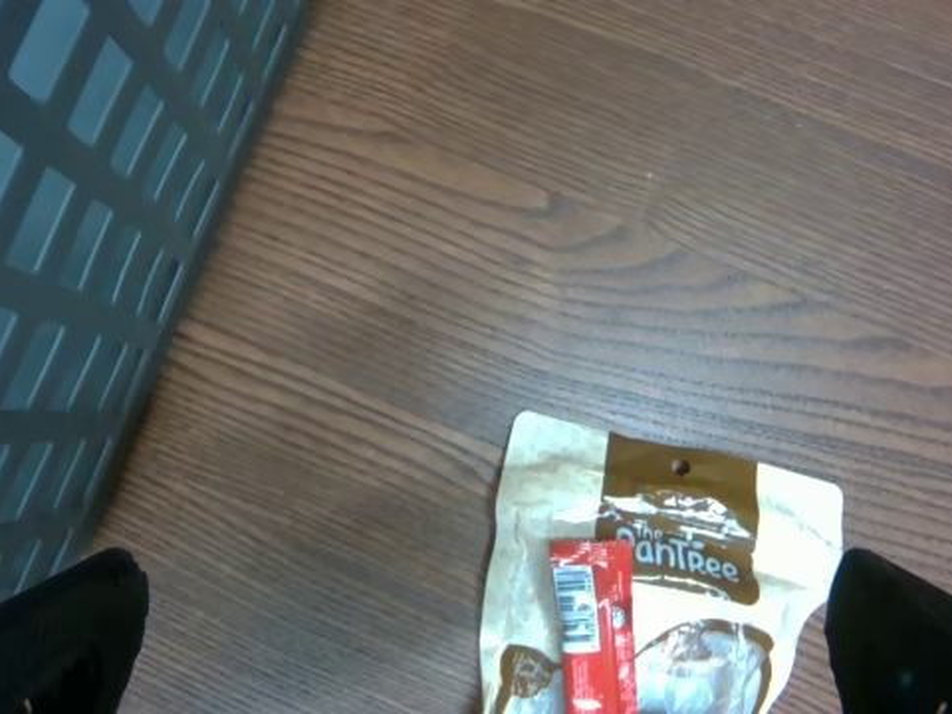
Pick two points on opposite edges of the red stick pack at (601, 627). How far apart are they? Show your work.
True span ≈ 2.8 cm
Endpoints: (561, 628), (630, 627)
Span in pixels = √((630 − 561)² + (628 − 627)²) = 69 px
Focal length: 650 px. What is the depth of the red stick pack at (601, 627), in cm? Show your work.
Distance from the camera = focal length × true span ÷ span in pixels = 650 × 2.8 ÷ 69 = 26.4 cm
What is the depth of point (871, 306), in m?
0.310
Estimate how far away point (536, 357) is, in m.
0.301
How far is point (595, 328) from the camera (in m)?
0.304
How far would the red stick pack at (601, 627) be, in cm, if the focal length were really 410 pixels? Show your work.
Distance from the camera = focal length × true span ÷ span in pixels = 410 × 2.8 ÷ 69 = 16.6 cm
